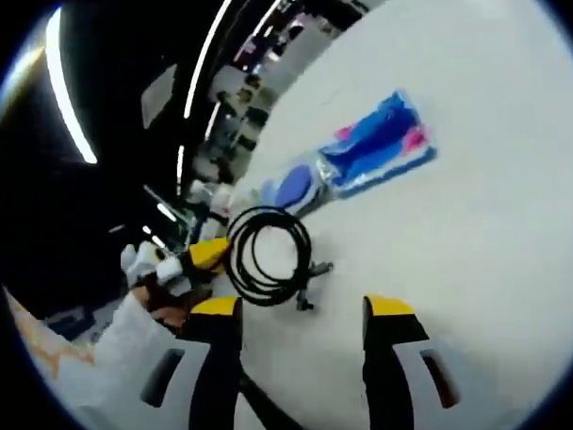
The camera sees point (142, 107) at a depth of 80.9 in.
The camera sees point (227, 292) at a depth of 20.4 in.
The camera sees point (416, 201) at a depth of 5.4 in.
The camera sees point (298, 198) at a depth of 12.1 in.
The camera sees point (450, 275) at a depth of 3.6 in.
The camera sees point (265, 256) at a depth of 14.4 in.
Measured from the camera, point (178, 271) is 7.6 in away.
